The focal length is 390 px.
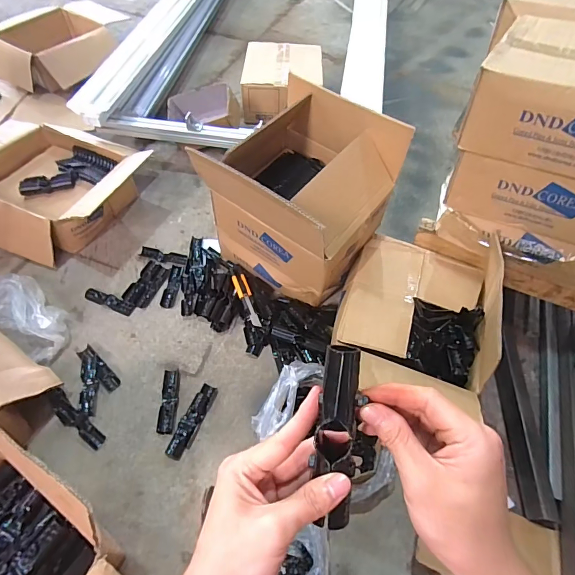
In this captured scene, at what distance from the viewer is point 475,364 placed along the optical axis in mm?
762

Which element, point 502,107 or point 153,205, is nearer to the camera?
point 502,107

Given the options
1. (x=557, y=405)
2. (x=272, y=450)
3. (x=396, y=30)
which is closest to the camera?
(x=272, y=450)

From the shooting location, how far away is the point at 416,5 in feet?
6.696

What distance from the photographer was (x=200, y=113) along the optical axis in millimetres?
1268

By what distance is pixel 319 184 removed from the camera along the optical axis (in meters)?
0.732

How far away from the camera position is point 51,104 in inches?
57.94

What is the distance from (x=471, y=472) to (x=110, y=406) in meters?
0.761

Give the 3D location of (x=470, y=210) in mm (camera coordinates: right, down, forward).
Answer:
(367, -154, 786)

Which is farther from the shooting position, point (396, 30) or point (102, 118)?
point (396, 30)

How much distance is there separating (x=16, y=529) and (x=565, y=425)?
99.5cm

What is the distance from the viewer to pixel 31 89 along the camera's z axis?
1446mm

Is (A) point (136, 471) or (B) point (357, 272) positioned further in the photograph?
(B) point (357, 272)

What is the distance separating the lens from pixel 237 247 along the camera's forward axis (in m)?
0.935

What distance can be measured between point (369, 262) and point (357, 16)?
1131 mm

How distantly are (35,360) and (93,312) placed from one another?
0.524 ft

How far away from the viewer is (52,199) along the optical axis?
107.8 centimetres

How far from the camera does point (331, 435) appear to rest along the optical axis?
1.027ft

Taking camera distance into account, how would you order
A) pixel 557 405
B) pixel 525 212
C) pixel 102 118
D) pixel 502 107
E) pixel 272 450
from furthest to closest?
pixel 102 118 → pixel 557 405 → pixel 525 212 → pixel 502 107 → pixel 272 450

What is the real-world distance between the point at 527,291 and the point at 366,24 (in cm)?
111.8

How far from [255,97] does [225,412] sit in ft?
3.380

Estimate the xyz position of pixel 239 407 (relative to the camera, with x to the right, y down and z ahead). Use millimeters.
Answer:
(-101, 254, 832)

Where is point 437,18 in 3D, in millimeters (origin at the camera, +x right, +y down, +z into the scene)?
(743, -1337, 1949)
